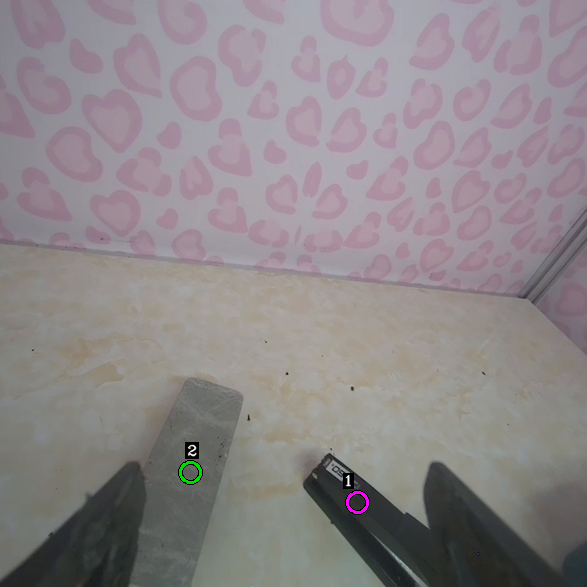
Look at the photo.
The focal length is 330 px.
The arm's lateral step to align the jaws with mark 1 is 72 millimetres right.
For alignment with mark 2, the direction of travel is left.
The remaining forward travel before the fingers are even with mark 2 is 129 millimetres.
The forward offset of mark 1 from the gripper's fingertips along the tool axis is 123 millimetres.
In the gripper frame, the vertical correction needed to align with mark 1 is 204 millimetres down.
